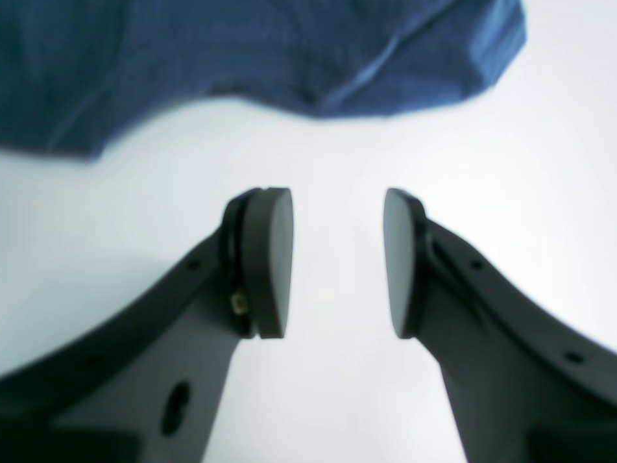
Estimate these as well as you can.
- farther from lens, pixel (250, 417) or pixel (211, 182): pixel (211, 182)
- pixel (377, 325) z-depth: 19.1 cm
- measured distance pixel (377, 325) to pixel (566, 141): 18.7 cm
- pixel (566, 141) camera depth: 23.4 cm
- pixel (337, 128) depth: 23.2 cm
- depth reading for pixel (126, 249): 20.2 cm
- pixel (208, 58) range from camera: 20.8 cm
